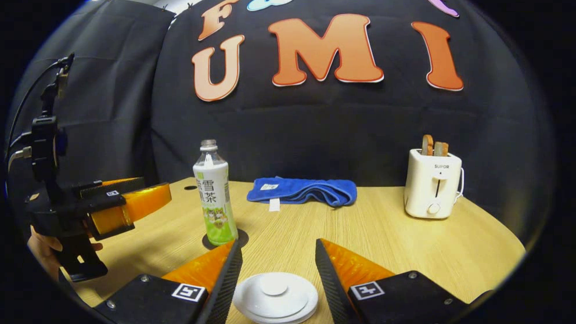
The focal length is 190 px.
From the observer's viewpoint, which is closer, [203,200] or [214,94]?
[203,200]

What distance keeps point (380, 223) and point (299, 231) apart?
0.187 metres

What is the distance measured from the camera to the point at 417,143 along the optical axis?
0.486 meters

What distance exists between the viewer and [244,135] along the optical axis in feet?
2.287

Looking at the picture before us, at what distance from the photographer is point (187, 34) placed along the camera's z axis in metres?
0.664

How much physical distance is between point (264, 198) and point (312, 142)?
262mm

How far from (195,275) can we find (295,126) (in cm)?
58.6

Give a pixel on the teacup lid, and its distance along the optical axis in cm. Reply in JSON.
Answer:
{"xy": [275, 298], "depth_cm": 13.6}

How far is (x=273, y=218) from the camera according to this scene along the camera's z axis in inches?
17.68

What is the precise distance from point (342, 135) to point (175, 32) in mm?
1144

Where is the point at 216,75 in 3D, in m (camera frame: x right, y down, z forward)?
(-0.294, -0.415, 0.666)

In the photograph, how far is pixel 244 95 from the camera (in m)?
0.646

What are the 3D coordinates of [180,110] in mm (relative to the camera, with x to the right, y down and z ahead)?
(-526, -290, 777)

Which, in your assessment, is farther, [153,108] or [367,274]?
[153,108]

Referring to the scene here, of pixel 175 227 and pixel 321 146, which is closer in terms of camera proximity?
pixel 175 227

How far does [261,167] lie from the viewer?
2.352 feet

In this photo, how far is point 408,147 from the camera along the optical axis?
0.505 meters

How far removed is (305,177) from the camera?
67.3 cm
